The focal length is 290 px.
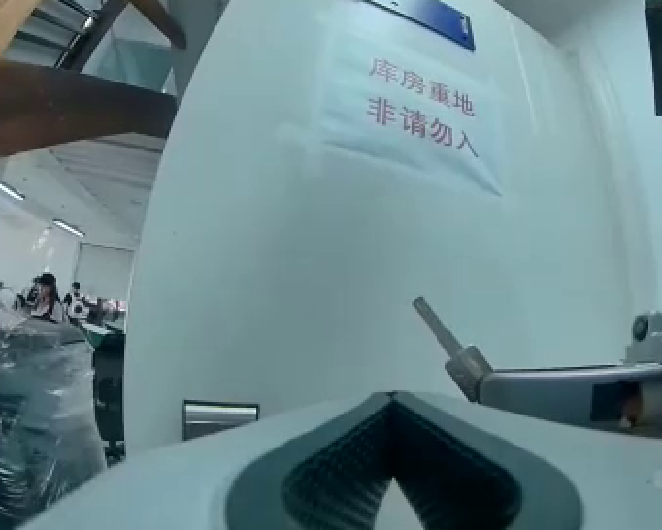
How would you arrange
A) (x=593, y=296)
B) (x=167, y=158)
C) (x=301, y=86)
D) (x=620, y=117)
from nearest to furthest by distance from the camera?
(x=167, y=158)
(x=301, y=86)
(x=593, y=296)
(x=620, y=117)

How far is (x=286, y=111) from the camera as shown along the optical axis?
1.147 feet

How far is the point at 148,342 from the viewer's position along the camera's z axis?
27.7 cm

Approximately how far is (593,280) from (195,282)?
64.3 centimetres

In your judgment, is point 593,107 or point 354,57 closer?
point 354,57

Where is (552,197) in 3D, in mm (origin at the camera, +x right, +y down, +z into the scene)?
(397, -124, 430)

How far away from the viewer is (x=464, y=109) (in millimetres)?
417

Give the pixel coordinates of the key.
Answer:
[435,332]

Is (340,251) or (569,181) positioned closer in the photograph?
(340,251)

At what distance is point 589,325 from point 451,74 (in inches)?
20.50

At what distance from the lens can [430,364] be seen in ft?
1.086

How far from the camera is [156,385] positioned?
27.1cm

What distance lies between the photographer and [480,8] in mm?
513

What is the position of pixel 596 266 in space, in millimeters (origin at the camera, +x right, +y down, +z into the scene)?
(512, 8, 430)

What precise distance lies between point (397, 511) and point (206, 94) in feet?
1.856

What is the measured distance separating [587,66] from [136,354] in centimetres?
127.0

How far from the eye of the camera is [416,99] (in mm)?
397

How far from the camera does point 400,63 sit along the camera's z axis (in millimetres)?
406
